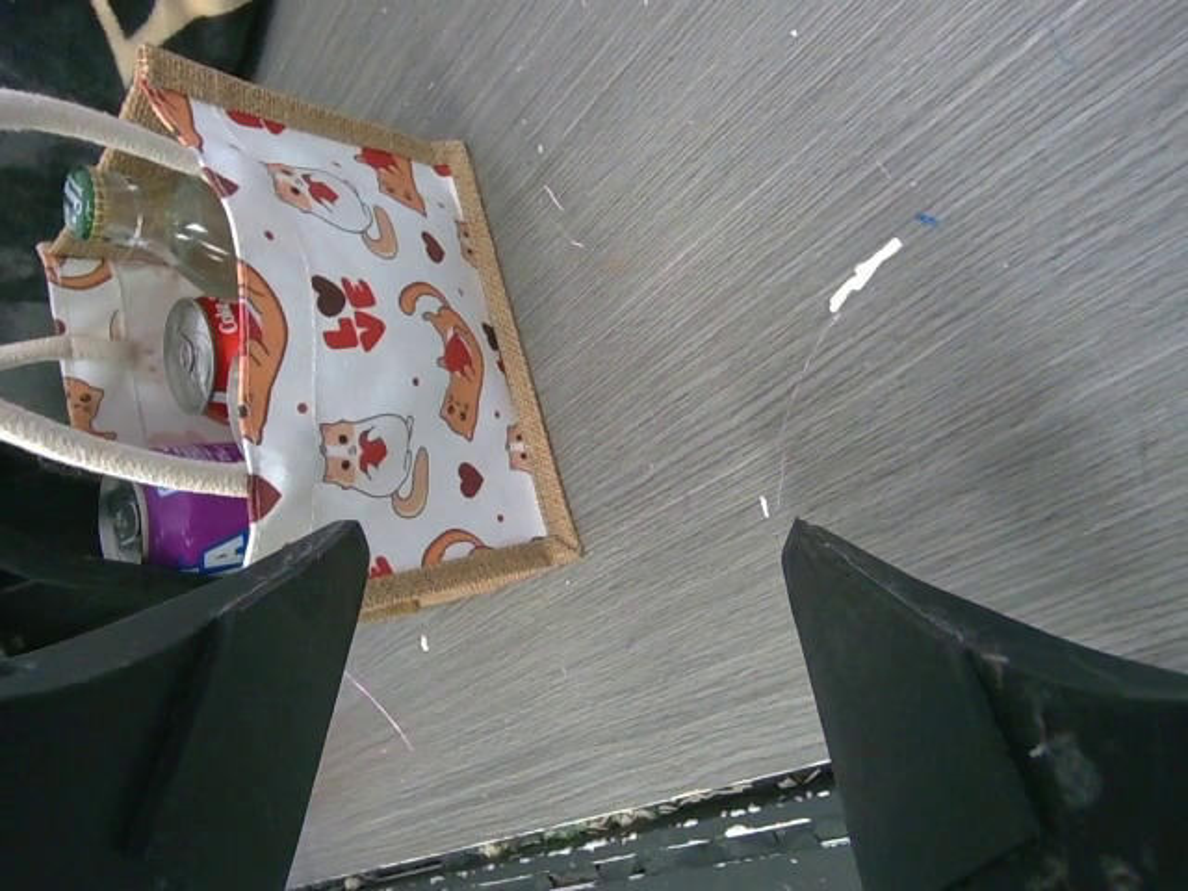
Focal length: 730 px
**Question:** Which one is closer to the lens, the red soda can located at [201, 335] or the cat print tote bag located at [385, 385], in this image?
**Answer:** cat print tote bag

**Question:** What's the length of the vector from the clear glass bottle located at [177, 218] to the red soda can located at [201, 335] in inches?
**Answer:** 2.5

